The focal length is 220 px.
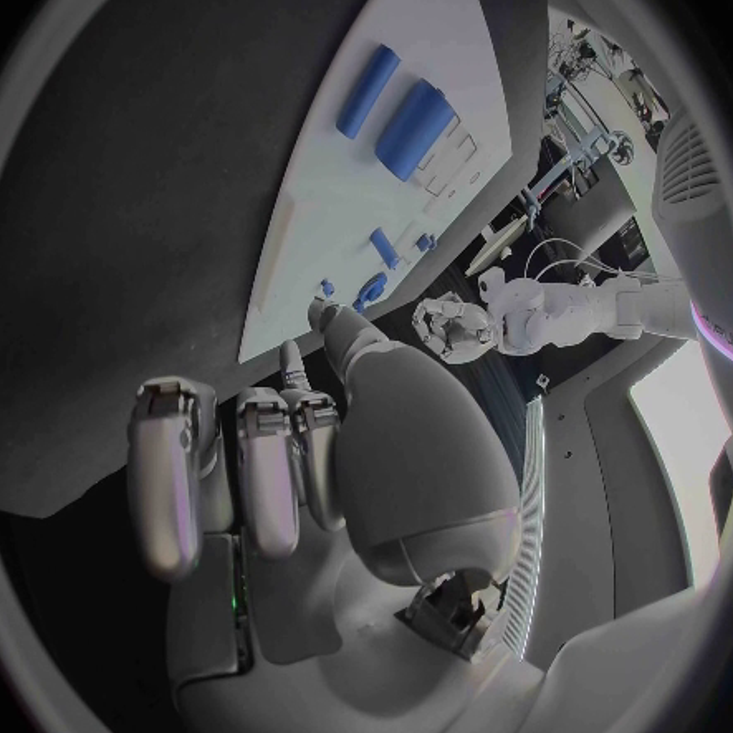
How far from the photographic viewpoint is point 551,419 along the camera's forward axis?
203.9 centimetres

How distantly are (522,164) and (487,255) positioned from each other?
1357 mm

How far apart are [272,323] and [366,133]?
200 millimetres

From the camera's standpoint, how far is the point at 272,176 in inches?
4.72

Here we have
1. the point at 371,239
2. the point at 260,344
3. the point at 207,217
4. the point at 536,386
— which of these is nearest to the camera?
the point at 207,217

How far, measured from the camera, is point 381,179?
178 millimetres

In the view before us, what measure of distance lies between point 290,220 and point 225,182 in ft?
0.161

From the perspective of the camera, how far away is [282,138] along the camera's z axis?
0.102 metres

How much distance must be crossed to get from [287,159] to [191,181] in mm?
62

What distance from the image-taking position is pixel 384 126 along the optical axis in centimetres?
12.9

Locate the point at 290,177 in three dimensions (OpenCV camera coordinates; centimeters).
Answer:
(-4.9, -10.1, 12.3)

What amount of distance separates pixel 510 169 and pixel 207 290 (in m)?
0.560

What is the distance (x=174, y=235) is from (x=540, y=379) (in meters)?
3.253

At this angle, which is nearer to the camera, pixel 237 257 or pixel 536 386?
pixel 237 257

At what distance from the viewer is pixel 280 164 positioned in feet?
0.385

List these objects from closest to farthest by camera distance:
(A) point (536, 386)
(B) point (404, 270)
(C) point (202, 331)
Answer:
1. (C) point (202, 331)
2. (B) point (404, 270)
3. (A) point (536, 386)

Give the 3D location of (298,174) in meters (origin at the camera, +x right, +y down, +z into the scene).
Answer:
(-0.044, -0.104, 0.125)

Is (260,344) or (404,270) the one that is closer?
(260,344)

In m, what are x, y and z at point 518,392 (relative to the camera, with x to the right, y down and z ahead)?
(1.951, 0.269, 2.480)

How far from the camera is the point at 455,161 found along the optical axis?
0.616ft

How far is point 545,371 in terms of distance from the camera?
2.290 m

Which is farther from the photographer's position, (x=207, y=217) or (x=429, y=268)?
(x=429, y=268)

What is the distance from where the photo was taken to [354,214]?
188mm
